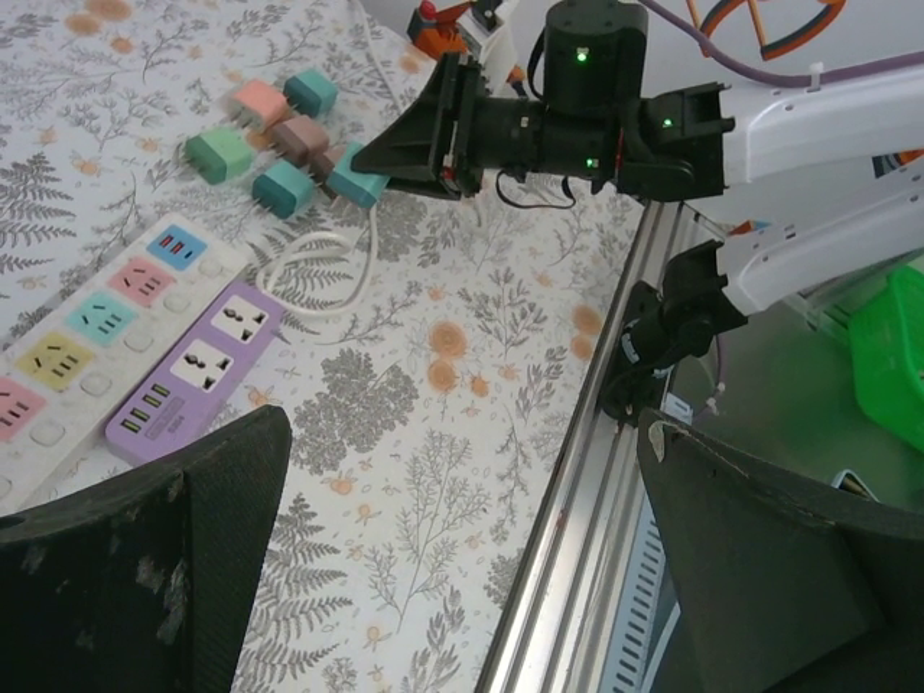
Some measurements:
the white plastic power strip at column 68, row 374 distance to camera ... 382 mm
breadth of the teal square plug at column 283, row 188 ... 46 mm
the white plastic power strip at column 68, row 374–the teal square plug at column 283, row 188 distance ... 246 mm
